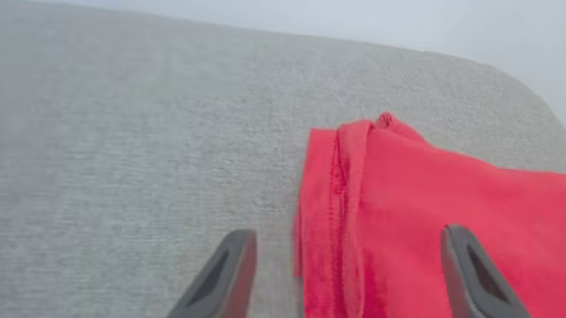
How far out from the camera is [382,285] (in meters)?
0.164

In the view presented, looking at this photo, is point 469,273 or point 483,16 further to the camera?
point 483,16

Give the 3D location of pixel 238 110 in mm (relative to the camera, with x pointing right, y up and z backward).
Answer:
(-23, 26, -271)

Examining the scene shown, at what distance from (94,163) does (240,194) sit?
6.4 centimetres

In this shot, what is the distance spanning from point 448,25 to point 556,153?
258 mm

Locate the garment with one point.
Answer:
(533, 308)

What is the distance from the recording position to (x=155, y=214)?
0.205m

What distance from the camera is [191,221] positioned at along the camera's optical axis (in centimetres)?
20.5

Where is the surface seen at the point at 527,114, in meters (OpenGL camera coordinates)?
(0.188, 0.036, -0.340)

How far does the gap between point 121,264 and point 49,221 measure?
35mm

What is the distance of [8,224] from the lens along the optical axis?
19.2 cm

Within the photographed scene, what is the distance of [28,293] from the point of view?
0.563 ft

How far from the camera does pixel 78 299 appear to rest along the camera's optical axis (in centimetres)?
17.2

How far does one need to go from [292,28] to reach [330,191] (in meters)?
0.367

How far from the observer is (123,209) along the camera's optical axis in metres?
0.205

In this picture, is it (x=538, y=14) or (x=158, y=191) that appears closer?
(x=158, y=191)

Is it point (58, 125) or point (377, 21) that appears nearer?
point (58, 125)

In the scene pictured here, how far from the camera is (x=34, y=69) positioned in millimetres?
271
